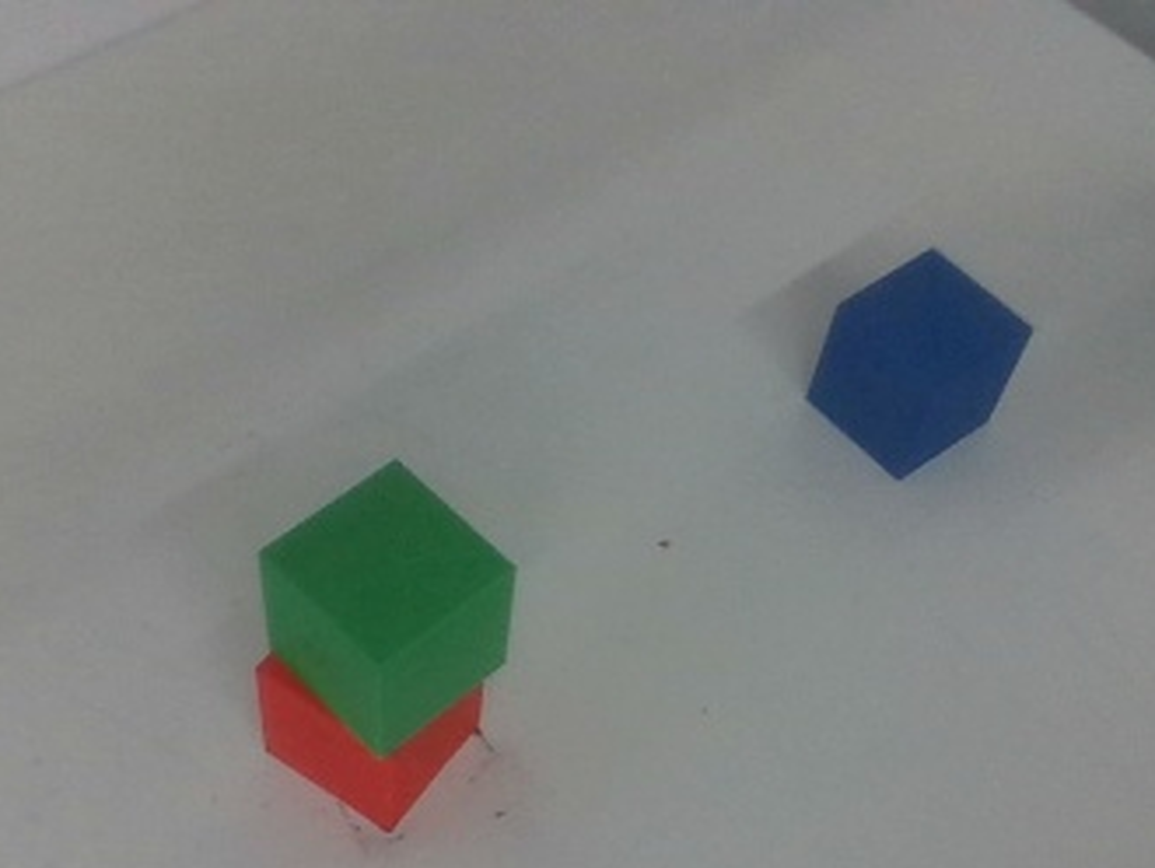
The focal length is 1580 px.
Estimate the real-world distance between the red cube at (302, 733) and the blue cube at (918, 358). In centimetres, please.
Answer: 24.3 cm
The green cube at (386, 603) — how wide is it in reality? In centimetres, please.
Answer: 6.8 cm
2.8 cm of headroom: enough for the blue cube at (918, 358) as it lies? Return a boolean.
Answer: false
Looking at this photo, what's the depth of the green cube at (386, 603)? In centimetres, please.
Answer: 41.9 cm
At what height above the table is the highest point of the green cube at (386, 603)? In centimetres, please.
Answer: 10.0 cm
